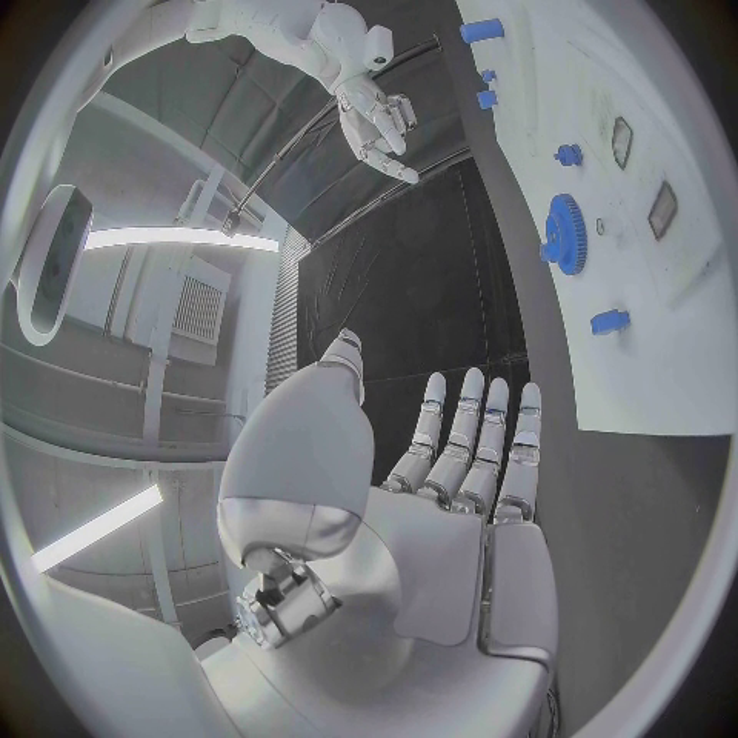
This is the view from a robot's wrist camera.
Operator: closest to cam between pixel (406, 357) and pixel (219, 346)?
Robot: pixel (406, 357)
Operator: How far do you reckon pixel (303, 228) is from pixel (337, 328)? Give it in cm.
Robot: 73.4
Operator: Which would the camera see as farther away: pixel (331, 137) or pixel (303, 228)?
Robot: pixel (303, 228)
